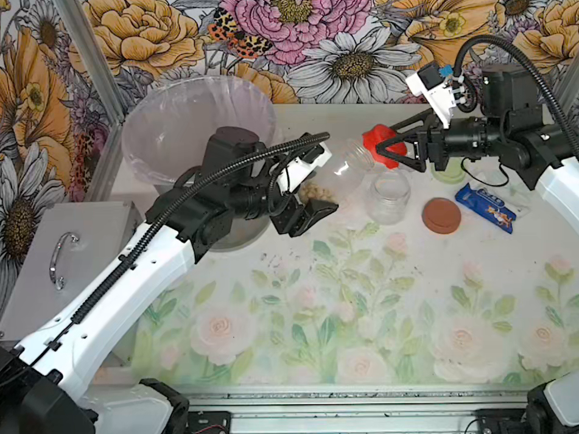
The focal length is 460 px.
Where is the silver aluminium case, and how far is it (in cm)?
(66, 240), 77.7 cm
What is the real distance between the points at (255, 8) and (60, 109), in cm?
48.1
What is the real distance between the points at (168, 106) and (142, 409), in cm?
52.1
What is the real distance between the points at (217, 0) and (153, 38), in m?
0.199
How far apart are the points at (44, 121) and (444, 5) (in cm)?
89.3
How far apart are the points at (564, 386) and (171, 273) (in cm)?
53.8
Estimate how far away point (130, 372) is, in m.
0.825
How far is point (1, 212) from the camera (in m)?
0.819
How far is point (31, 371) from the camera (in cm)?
40.5
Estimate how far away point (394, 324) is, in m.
0.877
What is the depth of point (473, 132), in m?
0.644
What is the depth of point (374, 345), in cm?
85.0
